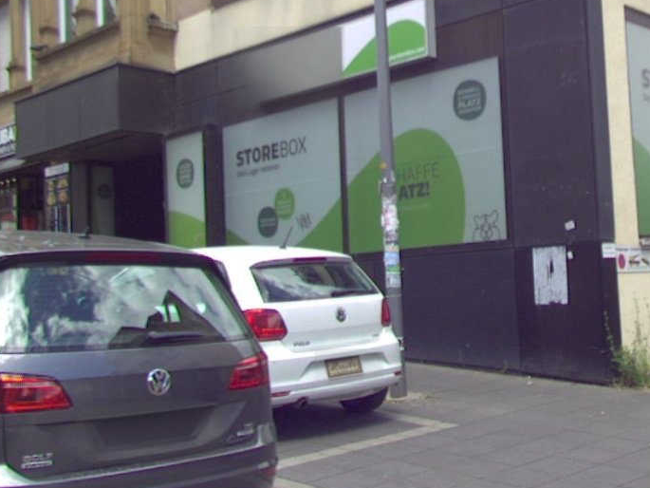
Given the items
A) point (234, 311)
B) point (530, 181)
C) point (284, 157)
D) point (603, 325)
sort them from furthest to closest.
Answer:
point (284, 157), point (530, 181), point (603, 325), point (234, 311)

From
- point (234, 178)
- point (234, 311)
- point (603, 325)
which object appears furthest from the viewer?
point (234, 178)

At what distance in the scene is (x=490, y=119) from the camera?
34.7 ft

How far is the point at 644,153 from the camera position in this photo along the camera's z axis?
10.2m

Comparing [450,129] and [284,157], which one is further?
[284,157]

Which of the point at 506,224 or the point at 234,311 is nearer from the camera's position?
the point at 234,311

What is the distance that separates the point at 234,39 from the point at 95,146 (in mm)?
3472

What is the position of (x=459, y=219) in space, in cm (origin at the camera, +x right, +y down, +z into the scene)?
(158, -27, 1094)

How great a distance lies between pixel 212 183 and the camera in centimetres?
1443

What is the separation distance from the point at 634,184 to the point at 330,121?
171 inches

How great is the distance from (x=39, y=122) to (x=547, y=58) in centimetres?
973

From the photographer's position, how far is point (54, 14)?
17.4 meters

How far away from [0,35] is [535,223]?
14.9 meters

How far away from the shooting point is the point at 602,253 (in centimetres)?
934

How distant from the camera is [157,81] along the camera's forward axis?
604 inches

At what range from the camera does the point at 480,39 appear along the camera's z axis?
10.7 metres

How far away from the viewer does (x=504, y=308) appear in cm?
1037

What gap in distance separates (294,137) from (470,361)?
420cm

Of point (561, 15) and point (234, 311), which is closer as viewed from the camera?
point (234, 311)

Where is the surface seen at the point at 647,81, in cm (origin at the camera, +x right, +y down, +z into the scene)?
(371, -182, 1048)

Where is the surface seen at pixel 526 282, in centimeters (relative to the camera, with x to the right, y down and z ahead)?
(219, 42, 1012)

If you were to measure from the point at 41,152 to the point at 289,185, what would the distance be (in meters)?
5.65

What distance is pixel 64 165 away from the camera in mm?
18166
